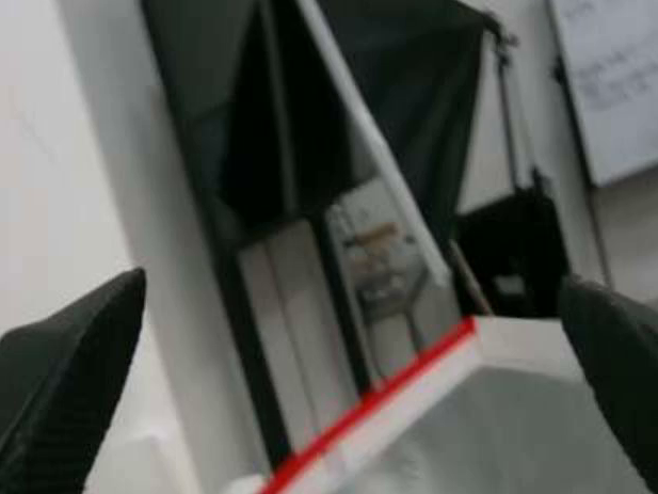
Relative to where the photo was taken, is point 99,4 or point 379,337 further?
point 379,337

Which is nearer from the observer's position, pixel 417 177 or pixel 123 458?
pixel 123 458

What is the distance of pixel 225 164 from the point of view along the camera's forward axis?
0.881 m

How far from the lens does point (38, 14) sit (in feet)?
2.846

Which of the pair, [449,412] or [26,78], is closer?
[449,412]

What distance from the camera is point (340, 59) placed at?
1.186 metres

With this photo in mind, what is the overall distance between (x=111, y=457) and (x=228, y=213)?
15.94 inches

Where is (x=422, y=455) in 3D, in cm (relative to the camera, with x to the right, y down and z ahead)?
(7.2, 12.1, 39.9)

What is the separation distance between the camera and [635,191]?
250.3 centimetres

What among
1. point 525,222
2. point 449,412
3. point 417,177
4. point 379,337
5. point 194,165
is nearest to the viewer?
point 449,412

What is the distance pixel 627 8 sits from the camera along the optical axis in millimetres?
2135

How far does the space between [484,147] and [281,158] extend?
176.7 cm

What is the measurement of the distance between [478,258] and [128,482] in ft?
6.933

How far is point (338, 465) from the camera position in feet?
1.185

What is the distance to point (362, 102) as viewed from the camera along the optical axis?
119.8 centimetres

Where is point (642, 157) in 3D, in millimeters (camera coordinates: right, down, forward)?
(1291, -275, 2184)

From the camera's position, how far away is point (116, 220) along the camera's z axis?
86.3 cm

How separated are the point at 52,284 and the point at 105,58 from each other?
32.5 centimetres

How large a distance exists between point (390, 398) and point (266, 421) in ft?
2.095

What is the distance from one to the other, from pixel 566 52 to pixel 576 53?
3.7 cm

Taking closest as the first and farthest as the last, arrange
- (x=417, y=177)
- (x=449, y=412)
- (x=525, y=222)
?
(x=449, y=412) < (x=417, y=177) < (x=525, y=222)

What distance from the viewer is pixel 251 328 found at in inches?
38.34

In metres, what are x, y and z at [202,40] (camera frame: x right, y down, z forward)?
(-0.217, -0.264, 0.883)
